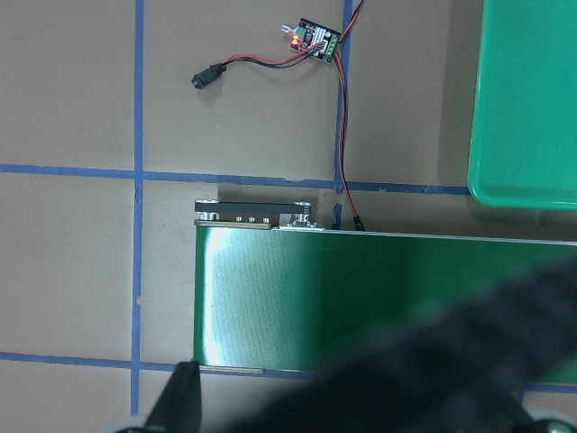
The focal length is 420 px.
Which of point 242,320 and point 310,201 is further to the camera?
point 310,201

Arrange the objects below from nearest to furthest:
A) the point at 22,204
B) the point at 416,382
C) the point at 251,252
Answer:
the point at 416,382 → the point at 251,252 → the point at 22,204

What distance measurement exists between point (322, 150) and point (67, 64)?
0.32 metres

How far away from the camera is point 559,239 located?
0.50 meters

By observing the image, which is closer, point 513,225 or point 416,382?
point 416,382

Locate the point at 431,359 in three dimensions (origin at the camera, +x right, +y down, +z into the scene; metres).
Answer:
(0.049, 0.050, 0.147)

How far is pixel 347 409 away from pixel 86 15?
529mm

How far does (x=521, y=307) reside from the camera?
0.15m

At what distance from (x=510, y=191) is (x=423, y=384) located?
1.387ft

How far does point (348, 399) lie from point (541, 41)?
50.6cm

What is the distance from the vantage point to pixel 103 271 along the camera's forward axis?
0.52 metres

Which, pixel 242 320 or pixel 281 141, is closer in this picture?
pixel 242 320

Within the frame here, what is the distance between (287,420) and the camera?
0.13 meters

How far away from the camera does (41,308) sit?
1.724 ft

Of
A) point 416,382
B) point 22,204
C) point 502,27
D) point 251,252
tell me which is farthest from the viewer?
point 22,204

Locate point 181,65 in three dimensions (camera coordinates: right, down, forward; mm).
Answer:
(-128, -179, 489)

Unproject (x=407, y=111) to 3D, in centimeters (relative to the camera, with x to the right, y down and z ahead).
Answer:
(13.6, -12.5, 48.8)

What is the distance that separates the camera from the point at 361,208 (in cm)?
50.1

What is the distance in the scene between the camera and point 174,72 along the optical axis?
49.0 cm

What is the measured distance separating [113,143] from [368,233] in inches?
12.54

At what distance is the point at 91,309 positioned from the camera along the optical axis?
1.718 ft

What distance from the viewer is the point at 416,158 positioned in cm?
49.3

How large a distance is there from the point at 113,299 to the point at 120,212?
0.11m
